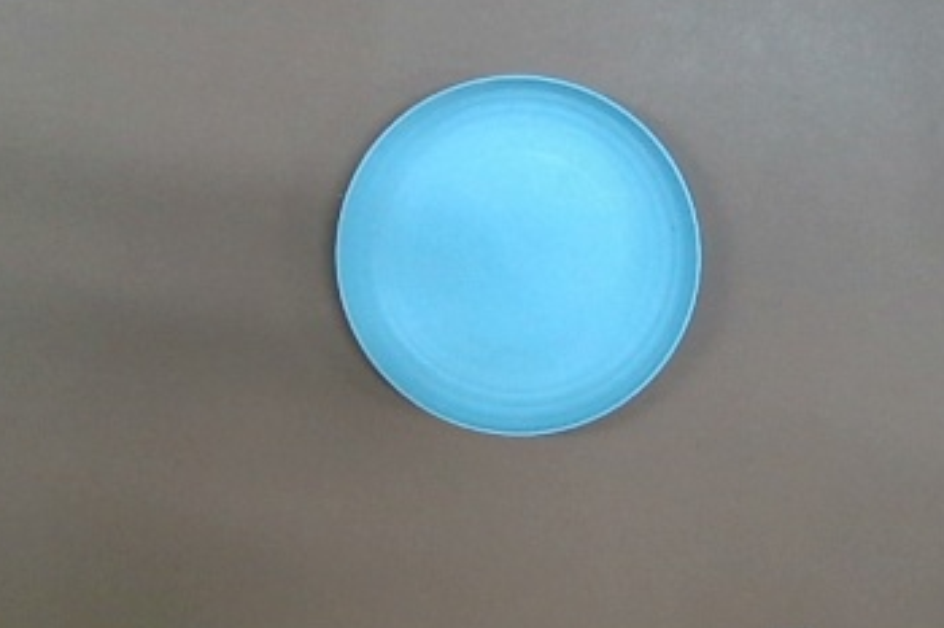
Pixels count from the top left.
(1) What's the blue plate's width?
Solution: 7.9 inches
